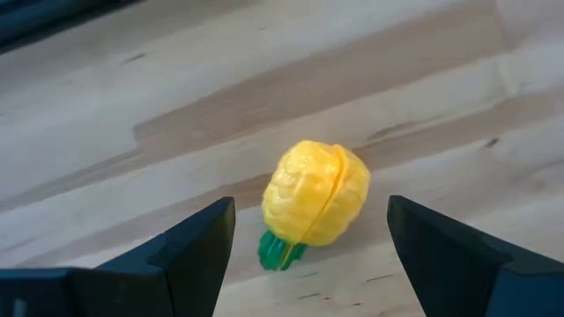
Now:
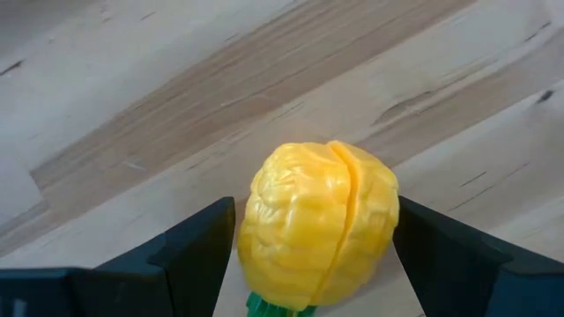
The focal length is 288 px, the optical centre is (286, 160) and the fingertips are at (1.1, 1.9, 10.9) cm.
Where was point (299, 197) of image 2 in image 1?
[307, 172]
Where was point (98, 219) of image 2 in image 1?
[170, 168]
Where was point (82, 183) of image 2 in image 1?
[165, 141]
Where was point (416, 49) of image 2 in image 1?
[407, 93]
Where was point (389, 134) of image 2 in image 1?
[377, 147]
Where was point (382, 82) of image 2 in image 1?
[379, 111]
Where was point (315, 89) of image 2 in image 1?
[332, 107]
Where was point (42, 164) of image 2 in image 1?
[143, 123]
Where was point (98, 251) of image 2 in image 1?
[160, 195]
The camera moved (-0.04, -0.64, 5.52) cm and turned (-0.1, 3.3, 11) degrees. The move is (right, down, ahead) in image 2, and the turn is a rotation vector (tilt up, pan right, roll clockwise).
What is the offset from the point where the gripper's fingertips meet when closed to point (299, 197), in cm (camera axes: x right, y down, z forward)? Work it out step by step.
Match in image 1: (307, 172)
Lens distortion: small
With the camera's turn undone = (307, 172) rotated by (0.1, -3.3, -11) degrees = (292, 169)
Disparity in y = 169 − 197 = -28 px
Pixels from centre = 169 − 160 = 9 px
Depth = (focal length × move down − pixels from centre × move ahead) ÷ disparity = (288 × (-0.64) − 9 × 5.52) ÷ (-28) = (-184.32 − 49.68) ÷ (-28) = -234 ÷ (-28) = 8.4 cm
Right of the camera = (x − centre x) × depth ÷ focal length = (299 − 286) × 8.4 ÷ 288 = 0.4 cm
Down from the camera = (y − centre y) × depth ÷ focal length = (197 − 160) × 8.4 ÷ 288 = 1.1 cm
Offset = (right, down, depth) − fingertips = (0.4, 1.1, 8.4) − (1.1, 1.9, 10.9) = (-0.7, -0.8, -2.5) cm
Between the fingers? maybe
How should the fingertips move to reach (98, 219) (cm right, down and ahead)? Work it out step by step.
Match in image 1: (170, 168)
Lens distortion: small
With the camera's turn undone = (170, 168) rotated by (0.1, -3.3, -11) degrees = (154, 192)
Disparity in x = 154 − 98 = 56 px
Pixels from centre = 154 − 286 = -132 px
Depth = (focal length × move right − pixels from centre × move ahead) ÷ disparity = (288 × (-0.04) − (-132) × 5.52) ÷ 56 = (-11.52 − (-728.64)) ÷ 56 = 717.12 ÷ 56 = 12.8 cm
Right of the camera ≈ -8.5 cm
Down from the camera ≈ 2.7 cm
Offset = (right, down, depth) − fingertips = (-8.5, 2.7, 12.8) − (1.1, 1.9, 10.9) = (-9.6, 0.8, 1.9) cm
Between the fingers? no
